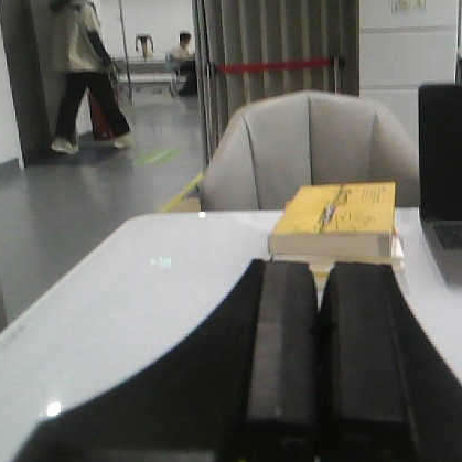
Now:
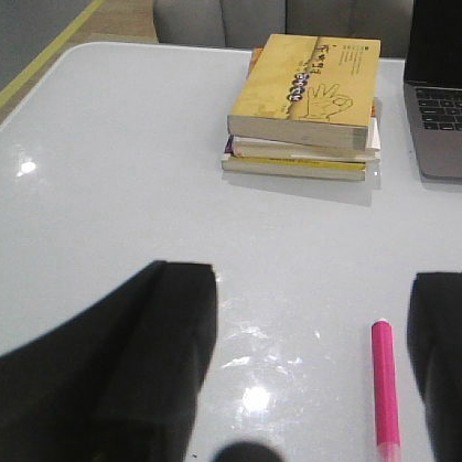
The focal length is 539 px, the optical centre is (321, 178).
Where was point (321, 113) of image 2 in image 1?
[348, 228]
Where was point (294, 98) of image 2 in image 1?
[325, 222]
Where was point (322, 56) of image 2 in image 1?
[346, 195]
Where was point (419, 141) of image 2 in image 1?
[440, 260]
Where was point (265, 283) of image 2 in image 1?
hidden
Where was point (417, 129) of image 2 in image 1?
[437, 251]
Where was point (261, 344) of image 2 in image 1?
hidden
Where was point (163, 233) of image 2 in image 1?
hidden
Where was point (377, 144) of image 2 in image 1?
[401, 254]
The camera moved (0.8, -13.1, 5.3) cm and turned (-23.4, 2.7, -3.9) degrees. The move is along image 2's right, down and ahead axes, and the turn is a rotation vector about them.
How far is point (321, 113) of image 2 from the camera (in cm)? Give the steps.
Same point in image 1: (348, 228)
Lens distortion: small
Corrected for the turn = (348, 228) rotated by (23.4, -2.7, 3.9) degrees = (327, 3)
Shift in y = 3 − 113 = -110 px
Pixels from centre = 3 − 178 = -175 px
Depth = (focal length × move down − pixels from centre × move ahead) / shift = (539 × (-13.1) − (-175) × 5.3) / (-110) = (-7060.9 − (-927.5)) / (-110) = -6133.4 / (-110) = 55.8 cm
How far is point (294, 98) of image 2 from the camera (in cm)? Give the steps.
Same point in image 1: (325, 222)
Lens distortion: small
Corrected for the turn = (325, 222) rotated by (23.4, -2.7, 3.9) degrees = (303, -5)
Shift in y = -5 − 98 = -103 px
Pixels from centre = -5 − 178 = -183 px
Depth = (focal length × move down − pixels from centre × move ahead) / shift = (539 × (-13.1) − (-183) × 5.3) / (-103) = (-7060.9 − (-969.9)) / (-103) = -6091 / (-103) = 59.1 cm
